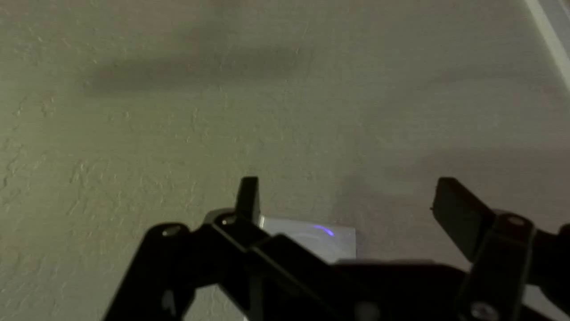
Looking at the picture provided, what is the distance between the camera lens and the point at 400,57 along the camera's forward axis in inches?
15.61

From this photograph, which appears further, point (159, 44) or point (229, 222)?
point (159, 44)

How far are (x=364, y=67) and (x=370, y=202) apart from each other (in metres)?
0.17

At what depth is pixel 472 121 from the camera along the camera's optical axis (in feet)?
1.15

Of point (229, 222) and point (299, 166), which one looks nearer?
point (229, 222)

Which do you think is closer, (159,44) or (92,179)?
(92,179)

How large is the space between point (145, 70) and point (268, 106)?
144 millimetres

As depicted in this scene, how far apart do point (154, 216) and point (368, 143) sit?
21.0cm

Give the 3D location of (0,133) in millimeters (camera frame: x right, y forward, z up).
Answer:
(-271, 310, 27)

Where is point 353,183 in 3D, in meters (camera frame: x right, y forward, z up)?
(0.062, 0.304, -0.020)

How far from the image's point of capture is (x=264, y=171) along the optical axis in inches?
11.99

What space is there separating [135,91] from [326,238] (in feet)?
0.82

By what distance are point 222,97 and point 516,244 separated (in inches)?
11.88

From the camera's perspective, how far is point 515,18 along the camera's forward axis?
0.45 m

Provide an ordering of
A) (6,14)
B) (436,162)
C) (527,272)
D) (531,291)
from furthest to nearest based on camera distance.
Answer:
(6,14) → (436,162) → (531,291) → (527,272)

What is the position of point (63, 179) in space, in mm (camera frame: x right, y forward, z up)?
(-197, 288, -16)

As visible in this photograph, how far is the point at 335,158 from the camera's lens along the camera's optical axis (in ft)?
1.04

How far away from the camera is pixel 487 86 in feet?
1.24

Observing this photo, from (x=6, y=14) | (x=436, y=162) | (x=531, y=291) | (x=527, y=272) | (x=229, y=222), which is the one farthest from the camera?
(x=6, y=14)

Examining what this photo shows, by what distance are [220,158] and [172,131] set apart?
0.189ft

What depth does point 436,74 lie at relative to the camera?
38.5 cm

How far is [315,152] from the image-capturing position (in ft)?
1.05

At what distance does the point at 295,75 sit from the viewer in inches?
14.65
